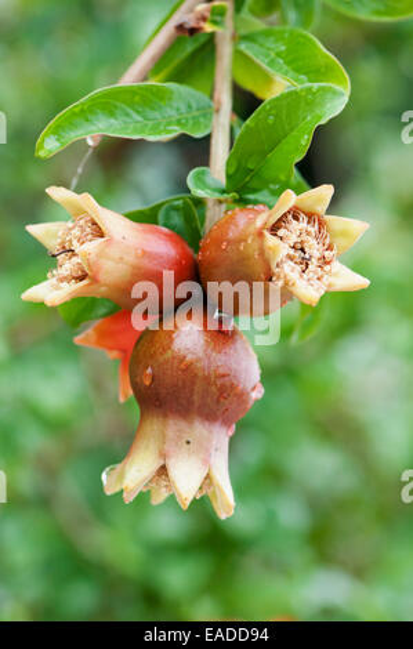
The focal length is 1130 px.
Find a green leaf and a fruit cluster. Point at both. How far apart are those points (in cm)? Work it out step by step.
Green leaf: pixel (130, 115), depth ≈ 26.8 cm
Fruit cluster: pixel (188, 348), depth ≈ 24.8 cm
Gap across the image ≈ 5.6 cm
Depth gap = 26.8 − 24.8 = 2.0 cm
Total distance = √(gap across the image² + depth gap²) = √(5.6² + 2.0²) = 5.9 cm
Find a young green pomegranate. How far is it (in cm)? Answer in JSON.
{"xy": [187, 410], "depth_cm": 25.0}
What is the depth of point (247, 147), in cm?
26.4
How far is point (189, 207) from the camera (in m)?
0.277
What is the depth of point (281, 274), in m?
0.244
